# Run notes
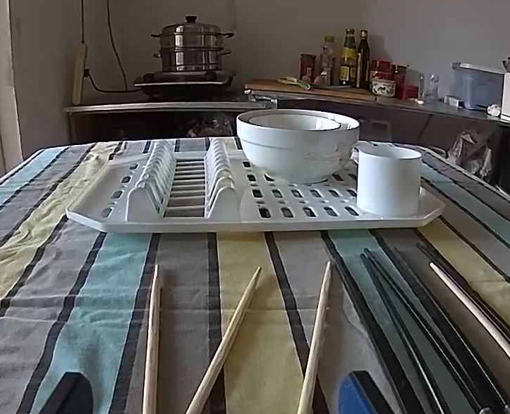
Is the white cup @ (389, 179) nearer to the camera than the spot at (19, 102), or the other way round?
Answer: The white cup @ (389, 179).
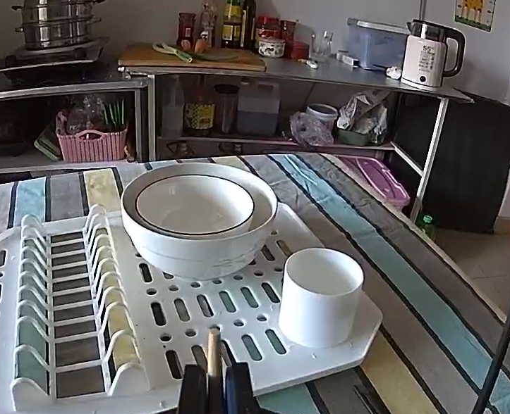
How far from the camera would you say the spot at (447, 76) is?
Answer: 1391mm.
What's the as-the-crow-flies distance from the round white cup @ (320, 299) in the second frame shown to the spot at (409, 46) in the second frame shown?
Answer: 1307mm.
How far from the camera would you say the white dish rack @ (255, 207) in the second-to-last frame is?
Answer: 452mm.
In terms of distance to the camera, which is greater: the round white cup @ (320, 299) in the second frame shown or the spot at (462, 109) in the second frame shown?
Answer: The spot at (462, 109) in the second frame shown.
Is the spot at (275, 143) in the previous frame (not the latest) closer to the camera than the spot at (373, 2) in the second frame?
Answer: Yep.
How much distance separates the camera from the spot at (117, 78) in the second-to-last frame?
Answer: 1835mm.
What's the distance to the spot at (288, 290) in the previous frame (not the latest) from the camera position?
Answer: 309mm.
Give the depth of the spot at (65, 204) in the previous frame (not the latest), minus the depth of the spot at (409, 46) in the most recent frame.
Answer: -900mm.
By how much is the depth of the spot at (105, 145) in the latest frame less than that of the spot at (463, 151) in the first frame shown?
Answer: 386mm.
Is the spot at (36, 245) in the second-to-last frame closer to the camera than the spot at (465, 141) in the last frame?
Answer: Yep.
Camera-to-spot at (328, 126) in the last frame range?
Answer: 1719mm.
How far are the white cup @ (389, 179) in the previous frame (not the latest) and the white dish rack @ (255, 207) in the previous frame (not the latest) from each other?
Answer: 140mm.
